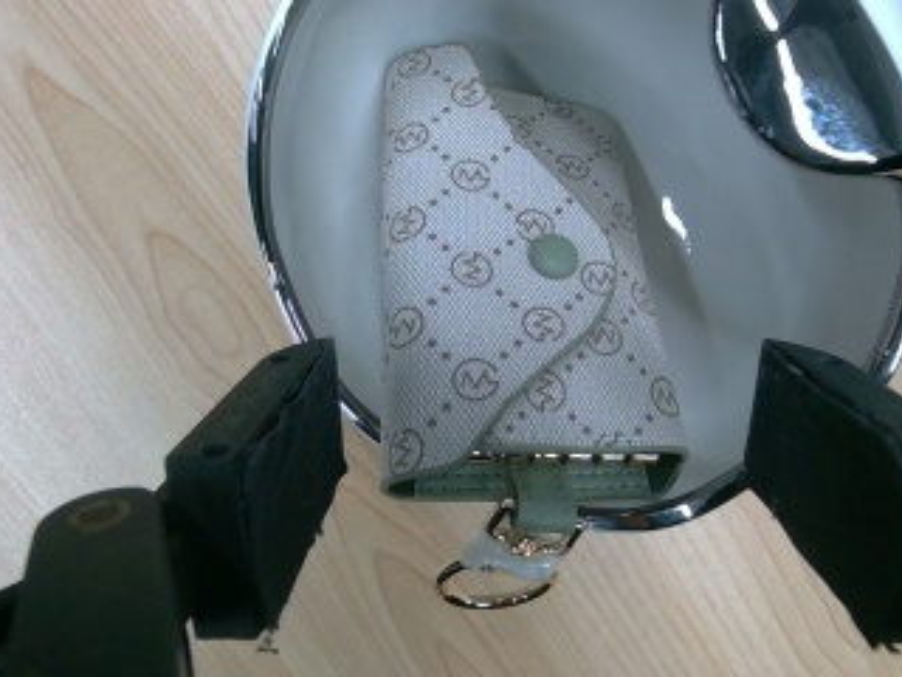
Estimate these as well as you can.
Query: Check whether the width of the grey patterned key pouch at <531, 418> is under 2.7 cm. Answer yes or no.
Result: No.
Query: How far does the grey patterned key pouch at <531, 418> extend at its longest, in centimetres? Answer in a sentence.
Result: Physically, the grey patterned key pouch at <531, 418> is about 11.7 cm in length.
Query: Distance of the grey patterned key pouch at <531, 418> from the lens, in centimetres? Answer in a sentence.
Result: The grey patterned key pouch at <531, 418> has a depth from the camera of 11.6 cm.
